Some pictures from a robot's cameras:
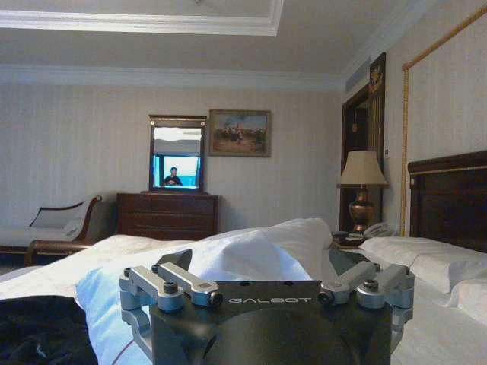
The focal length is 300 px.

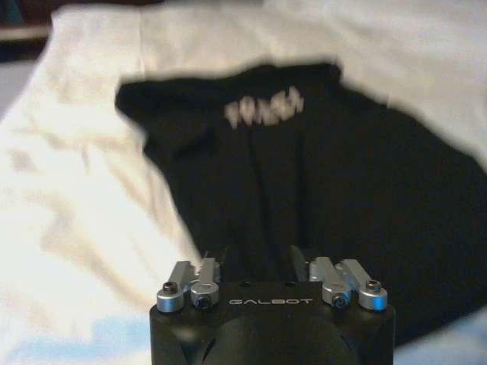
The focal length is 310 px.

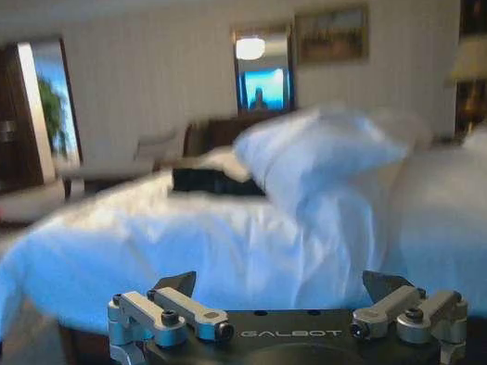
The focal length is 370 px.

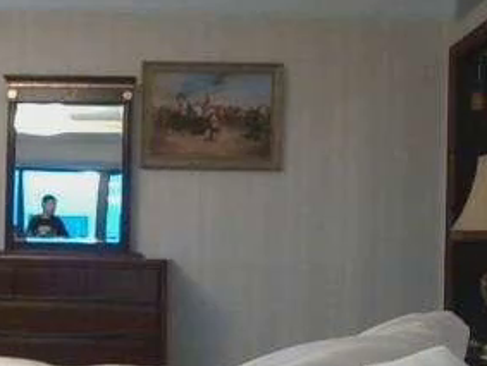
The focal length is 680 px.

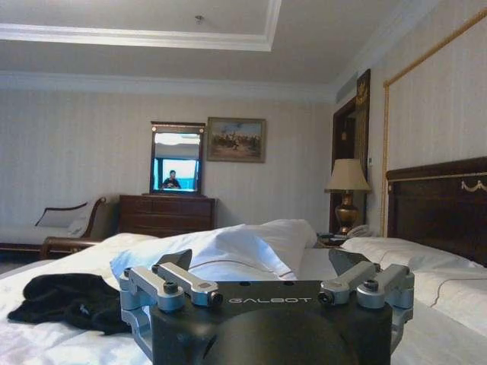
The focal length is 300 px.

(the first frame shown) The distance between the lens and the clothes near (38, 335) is 0.61 meters.
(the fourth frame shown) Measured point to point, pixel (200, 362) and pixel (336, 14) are 2.11 meters apart.
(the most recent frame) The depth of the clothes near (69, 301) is 0.82 meters.
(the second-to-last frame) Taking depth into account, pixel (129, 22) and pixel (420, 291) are 2.23 meters apart.
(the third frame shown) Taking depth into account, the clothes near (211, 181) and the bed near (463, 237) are 0.79 meters apart.
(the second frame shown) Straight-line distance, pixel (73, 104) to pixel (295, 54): 0.49 meters.
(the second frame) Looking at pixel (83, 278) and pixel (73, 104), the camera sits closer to pixel (83, 278).
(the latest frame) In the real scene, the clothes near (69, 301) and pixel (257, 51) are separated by 3.05 meters, point to point.
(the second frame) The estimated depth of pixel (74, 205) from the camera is 0.33 meters.
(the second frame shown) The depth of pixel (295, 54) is 0.72 meters.
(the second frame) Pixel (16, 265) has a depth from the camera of 0.27 meters.
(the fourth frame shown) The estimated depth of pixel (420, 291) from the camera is 3.87 meters.
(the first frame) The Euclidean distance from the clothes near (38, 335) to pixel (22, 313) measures 0.07 meters.
